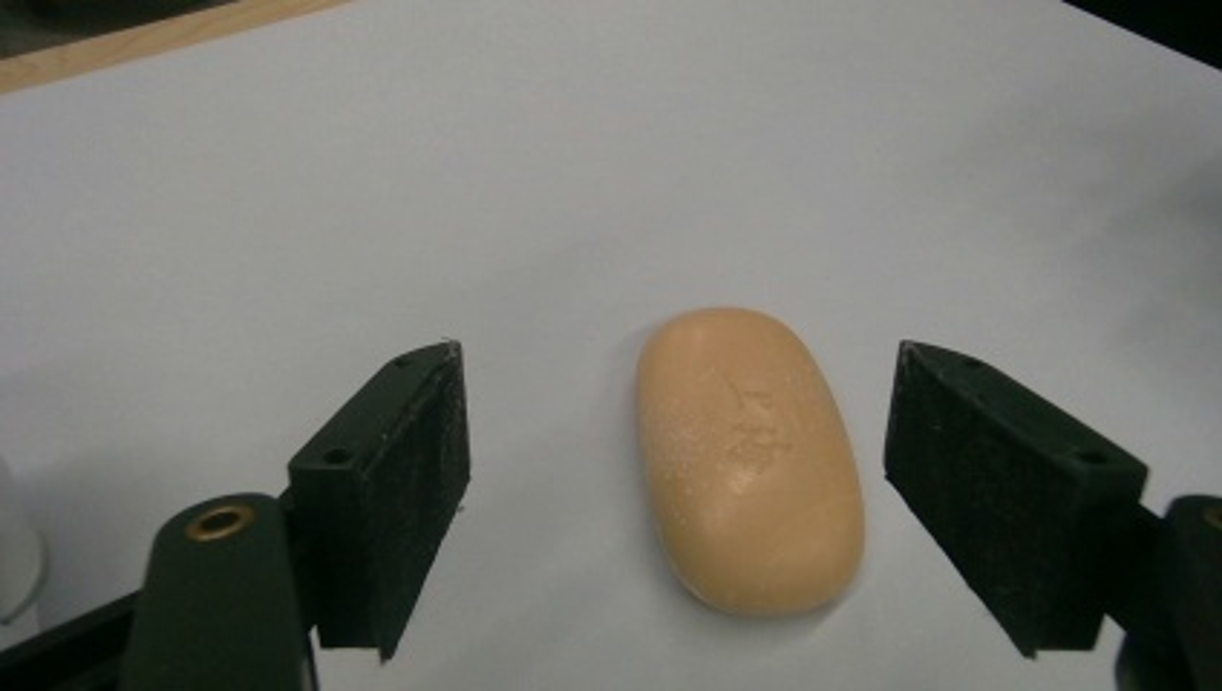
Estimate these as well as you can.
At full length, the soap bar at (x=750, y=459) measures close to 87 mm.
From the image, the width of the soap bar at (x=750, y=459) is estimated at 56 mm.
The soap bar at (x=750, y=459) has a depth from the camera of 159 mm.
